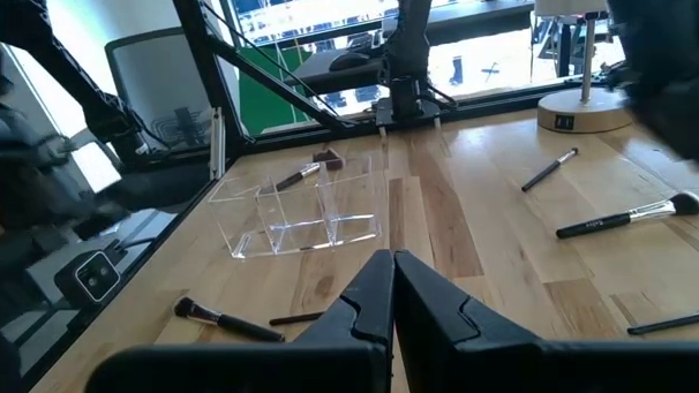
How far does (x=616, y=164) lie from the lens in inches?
18.05

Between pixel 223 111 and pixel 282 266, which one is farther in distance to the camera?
pixel 223 111

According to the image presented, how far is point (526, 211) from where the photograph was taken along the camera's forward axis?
41.1 cm

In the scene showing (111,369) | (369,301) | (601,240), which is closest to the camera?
(111,369)

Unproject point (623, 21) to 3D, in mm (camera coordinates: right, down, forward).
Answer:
(230, -147, 303)

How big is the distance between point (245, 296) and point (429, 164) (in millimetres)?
333

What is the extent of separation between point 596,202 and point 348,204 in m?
0.295

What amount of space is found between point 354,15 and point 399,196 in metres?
3.218

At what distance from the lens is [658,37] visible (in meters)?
0.289

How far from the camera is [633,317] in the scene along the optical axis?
0.867 ft

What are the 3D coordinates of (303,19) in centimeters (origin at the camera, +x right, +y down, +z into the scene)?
(-40.2, -157.9, 333.4)

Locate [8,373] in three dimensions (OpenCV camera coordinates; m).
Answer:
(-0.311, 0.162, 0.349)

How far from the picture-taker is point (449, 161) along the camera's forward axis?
564 mm

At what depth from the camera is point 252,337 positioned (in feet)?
1.070

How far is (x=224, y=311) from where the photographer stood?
0.369m

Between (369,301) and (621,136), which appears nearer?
(369,301)

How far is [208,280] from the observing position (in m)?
0.420

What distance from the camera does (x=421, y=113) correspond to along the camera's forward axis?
0.726m

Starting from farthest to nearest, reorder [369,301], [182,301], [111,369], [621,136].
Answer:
[621,136], [182,301], [369,301], [111,369]

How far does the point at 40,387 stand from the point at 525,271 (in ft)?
1.436

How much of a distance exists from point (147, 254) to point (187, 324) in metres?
0.182

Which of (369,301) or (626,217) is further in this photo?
(626,217)

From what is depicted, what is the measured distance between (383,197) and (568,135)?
310 mm
